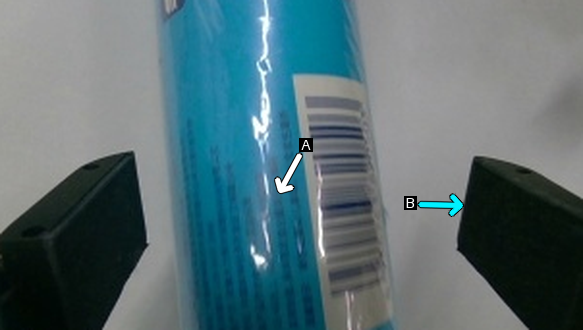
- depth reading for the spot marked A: 9 cm
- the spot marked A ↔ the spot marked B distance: 9 cm
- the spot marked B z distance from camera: 15 cm
